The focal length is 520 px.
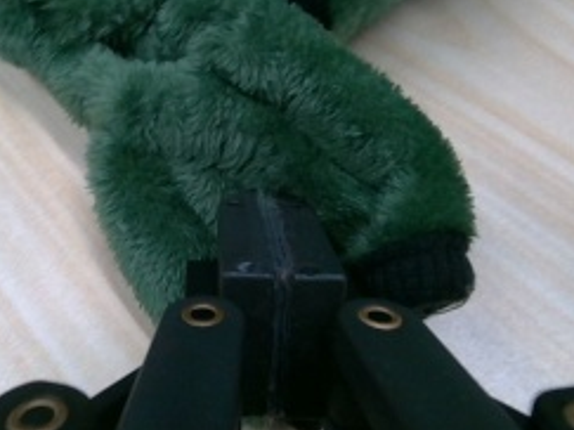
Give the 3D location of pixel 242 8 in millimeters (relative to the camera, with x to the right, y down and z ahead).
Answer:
(-8, -35, 86)

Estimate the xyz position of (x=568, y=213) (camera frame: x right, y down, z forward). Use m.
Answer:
(0.062, -0.001, 0.126)

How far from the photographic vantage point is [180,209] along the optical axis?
89 millimetres

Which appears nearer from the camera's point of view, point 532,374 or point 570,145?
point 532,374

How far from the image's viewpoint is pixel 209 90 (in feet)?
0.278

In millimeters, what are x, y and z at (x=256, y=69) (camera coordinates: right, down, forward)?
(-5, -24, 83)

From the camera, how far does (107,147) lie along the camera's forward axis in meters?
0.088

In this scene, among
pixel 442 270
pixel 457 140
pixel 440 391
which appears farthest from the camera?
pixel 457 140

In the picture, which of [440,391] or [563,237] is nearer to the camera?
[440,391]

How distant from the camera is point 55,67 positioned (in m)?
0.104

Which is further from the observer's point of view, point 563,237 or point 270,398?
point 563,237

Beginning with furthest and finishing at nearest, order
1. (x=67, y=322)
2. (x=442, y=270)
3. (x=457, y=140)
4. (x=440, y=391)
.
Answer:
(x=457, y=140) → (x=67, y=322) → (x=442, y=270) → (x=440, y=391)

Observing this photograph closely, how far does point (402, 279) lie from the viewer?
8.2cm

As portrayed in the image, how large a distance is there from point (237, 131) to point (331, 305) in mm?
33

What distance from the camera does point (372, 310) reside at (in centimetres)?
7.2

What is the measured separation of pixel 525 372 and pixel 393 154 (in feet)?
0.190

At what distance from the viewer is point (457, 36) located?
146 millimetres

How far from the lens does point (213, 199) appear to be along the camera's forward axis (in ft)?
0.292

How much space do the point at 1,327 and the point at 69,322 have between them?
0.015 meters

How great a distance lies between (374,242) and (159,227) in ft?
0.118

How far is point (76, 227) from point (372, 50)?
0.296 feet

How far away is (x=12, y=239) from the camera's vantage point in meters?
0.113
